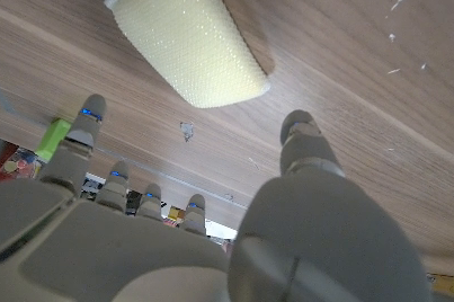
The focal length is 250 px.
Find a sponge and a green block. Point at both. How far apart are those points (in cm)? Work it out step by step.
Sponge: at (175, 21), depth ~ 15.0 cm
Green block: at (54, 130), depth ~ 38.3 cm
Difference in the image plane ~ 21.0 cm
Depth difference = 38.3 - 15.0 = 23.3 cm
Distance = sqrt(difference in the image plane**2 + depth difference**2) = sqrt(21.0**2 + 23.3**2) = 31.4 cm
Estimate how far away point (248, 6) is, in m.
0.146
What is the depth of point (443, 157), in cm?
21.1
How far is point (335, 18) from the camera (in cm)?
13.8
